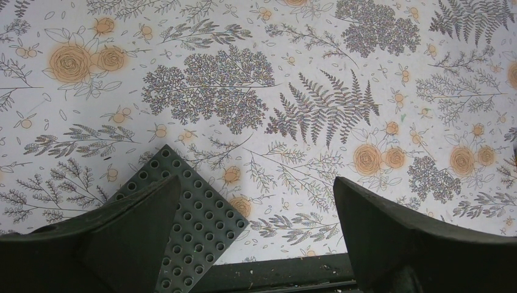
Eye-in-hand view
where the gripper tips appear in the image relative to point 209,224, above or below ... above
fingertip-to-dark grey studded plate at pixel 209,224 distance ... 6.3in
